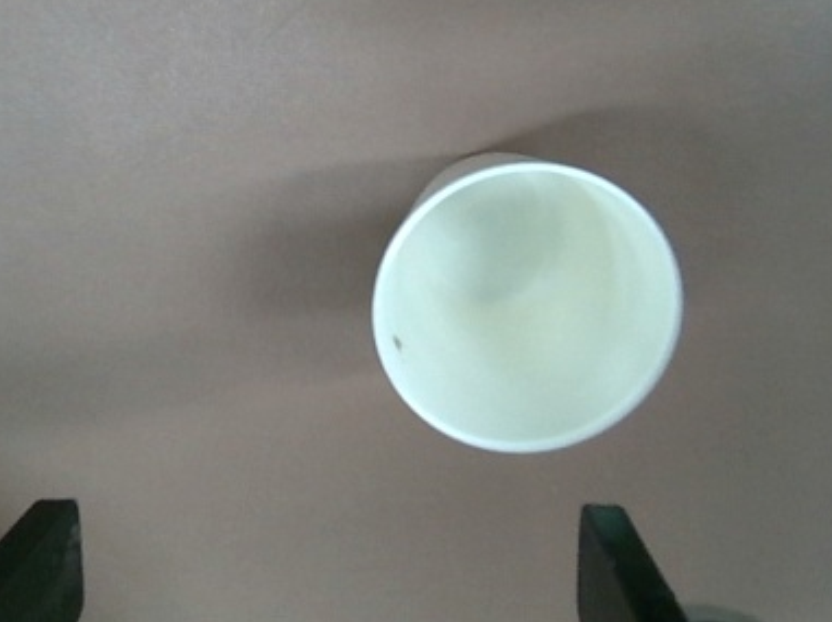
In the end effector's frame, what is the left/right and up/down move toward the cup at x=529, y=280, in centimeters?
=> 6.2 right / 3.3 up
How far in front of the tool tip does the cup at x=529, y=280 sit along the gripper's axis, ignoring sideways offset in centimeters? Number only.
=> 13.7
